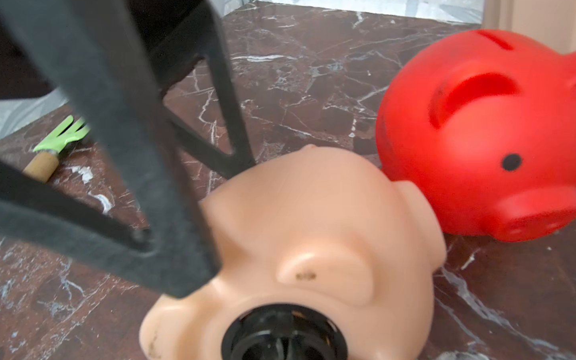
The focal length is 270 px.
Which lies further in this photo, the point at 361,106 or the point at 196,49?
the point at 361,106

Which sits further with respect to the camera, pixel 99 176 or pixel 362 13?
pixel 362 13

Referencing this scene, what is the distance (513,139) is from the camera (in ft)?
0.39

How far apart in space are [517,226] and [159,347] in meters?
0.16

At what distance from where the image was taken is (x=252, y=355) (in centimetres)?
9.0

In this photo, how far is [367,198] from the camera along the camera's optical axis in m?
0.10

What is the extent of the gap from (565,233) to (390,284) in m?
0.17

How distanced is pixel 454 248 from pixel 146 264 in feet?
0.62

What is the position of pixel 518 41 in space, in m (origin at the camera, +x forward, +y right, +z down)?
(0.139, 0.114, -0.064)

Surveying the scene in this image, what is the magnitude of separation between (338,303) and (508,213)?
97 millimetres

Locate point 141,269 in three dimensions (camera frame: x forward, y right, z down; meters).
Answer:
(0.061, -0.034, 0.019)

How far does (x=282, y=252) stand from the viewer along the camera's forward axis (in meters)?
0.09

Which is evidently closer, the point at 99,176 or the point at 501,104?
the point at 501,104

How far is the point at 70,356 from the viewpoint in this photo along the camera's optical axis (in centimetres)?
17.4

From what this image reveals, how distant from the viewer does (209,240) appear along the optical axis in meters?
0.06

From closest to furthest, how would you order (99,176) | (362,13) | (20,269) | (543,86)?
(543,86) < (20,269) < (99,176) < (362,13)

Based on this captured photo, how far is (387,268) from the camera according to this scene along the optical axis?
3.58 inches

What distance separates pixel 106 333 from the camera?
0.591 ft

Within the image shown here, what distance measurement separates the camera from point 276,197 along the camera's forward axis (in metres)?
0.10

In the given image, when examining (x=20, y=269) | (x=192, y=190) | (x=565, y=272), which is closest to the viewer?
(x=192, y=190)

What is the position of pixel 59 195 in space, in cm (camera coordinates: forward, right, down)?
(5.9, -5.2, 0.3)

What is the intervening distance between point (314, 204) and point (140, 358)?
0.16 m

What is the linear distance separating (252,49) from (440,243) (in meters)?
0.42
